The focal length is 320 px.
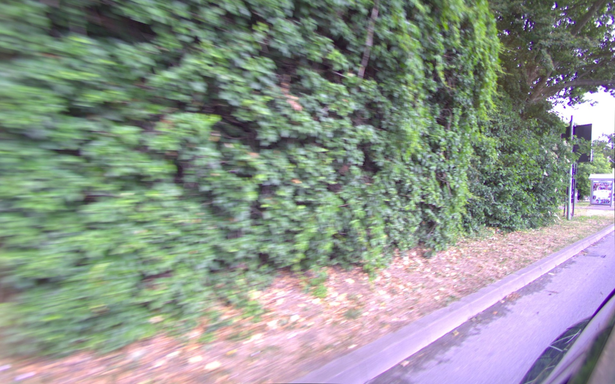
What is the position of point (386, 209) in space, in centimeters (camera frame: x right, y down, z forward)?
(113, 27, 431)

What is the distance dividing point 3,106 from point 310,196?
8.26 feet

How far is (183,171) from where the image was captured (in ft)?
8.29

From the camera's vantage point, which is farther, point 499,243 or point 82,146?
point 499,243

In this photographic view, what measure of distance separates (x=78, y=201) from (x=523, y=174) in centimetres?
1046

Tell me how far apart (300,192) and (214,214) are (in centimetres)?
96

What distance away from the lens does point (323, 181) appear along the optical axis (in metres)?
4.12

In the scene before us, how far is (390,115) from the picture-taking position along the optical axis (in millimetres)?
4165

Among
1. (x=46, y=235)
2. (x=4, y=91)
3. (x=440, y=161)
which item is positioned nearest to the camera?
(x=4, y=91)

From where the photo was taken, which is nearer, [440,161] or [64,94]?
[64,94]

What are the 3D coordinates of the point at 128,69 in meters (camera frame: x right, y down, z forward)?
(-1.14, -0.74, 2.07)

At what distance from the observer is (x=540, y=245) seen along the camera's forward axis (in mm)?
7295

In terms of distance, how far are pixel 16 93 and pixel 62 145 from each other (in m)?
0.35

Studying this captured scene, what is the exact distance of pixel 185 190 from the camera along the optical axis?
2.85 meters

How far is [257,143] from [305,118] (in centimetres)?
61

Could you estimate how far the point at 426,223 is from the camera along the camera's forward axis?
5.90 meters

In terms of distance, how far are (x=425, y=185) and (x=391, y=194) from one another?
558mm

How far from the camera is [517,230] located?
9.46 m

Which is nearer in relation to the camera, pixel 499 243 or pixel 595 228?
pixel 499 243

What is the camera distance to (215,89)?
256cm

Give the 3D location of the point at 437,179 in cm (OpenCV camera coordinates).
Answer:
(252, -17, 597)

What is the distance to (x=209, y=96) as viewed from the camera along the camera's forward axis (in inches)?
103

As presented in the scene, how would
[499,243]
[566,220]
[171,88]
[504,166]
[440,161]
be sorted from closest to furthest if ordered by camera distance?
[171,88], [440,161], [499,243], [504,166], [566,220]
